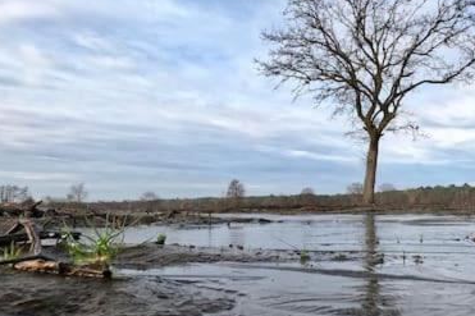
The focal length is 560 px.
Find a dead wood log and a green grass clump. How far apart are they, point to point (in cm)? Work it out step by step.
Dead wood log: pixel (64, 268), depth ≈ 147.5 cm
Green grass clump: pixel (95, 243), depth ≈ 169.1 cm
Offset across the image ≈ 5.4 cm
Depth offset = 169.1 - 147.5 = 21.6 cm
Distance = √(offset across the image² + depth offset²) = √(5.4² + 21.6²) = 22.3 cm
